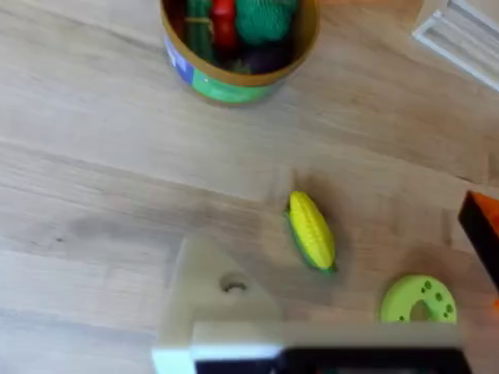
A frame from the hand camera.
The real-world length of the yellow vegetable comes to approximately 9 centimetres.
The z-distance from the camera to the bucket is 34 centimetres.
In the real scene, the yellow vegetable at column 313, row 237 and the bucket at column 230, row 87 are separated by 16 centimetres, point to point.
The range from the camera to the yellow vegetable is 38 centimetres.
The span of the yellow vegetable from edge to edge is 4 centimetres.
